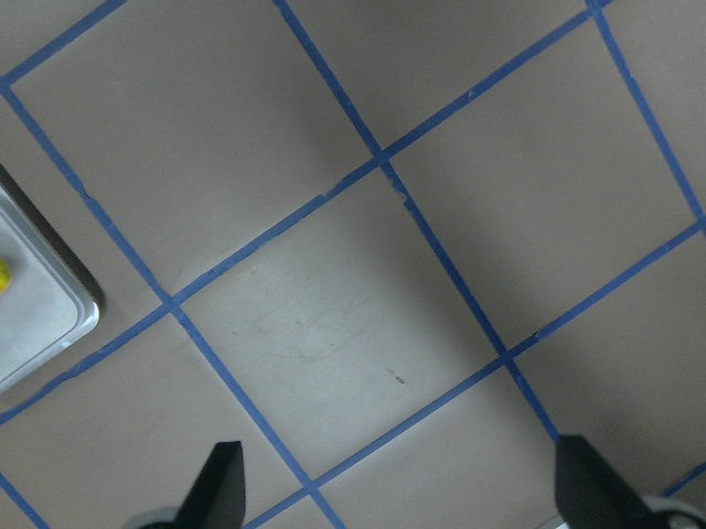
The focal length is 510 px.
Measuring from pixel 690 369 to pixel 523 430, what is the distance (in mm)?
188

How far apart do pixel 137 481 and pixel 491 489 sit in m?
0.366

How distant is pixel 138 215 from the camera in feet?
1.546

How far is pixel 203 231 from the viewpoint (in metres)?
0.478

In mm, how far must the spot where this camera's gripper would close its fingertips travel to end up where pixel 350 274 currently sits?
339

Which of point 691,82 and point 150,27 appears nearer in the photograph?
point 150,27

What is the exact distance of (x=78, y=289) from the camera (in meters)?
0.457

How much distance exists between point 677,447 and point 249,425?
459 millimetres

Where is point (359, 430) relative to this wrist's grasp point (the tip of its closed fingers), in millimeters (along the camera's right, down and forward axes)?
(-9, 110, 362)

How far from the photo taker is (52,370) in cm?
48.9

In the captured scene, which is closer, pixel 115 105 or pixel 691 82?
pixel 115 105

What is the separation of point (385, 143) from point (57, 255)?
31.5 centimetres

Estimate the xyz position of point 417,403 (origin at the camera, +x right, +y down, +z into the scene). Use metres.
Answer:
(0.063, 0.140, 0.522)

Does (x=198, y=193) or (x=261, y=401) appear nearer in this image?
(x=198, y=193)

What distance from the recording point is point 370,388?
0.516 m

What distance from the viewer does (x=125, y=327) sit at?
0.488 m

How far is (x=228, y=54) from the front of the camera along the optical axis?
0.454 meters

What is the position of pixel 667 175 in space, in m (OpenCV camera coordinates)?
(0.307, -0.090, 0.502)

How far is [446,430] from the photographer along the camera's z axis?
52.9cm

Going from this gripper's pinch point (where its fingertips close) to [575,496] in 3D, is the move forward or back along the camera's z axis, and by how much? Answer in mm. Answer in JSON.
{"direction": "back", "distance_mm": 29}

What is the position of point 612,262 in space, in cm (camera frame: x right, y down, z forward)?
(25.8, -0.4, 51.3)

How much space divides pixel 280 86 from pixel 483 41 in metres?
0.190

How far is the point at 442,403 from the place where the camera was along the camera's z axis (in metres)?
0.524

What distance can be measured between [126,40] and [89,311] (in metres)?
0.241

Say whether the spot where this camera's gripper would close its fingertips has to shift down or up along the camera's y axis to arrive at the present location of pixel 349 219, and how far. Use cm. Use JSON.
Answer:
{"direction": "up", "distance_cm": 10.2}
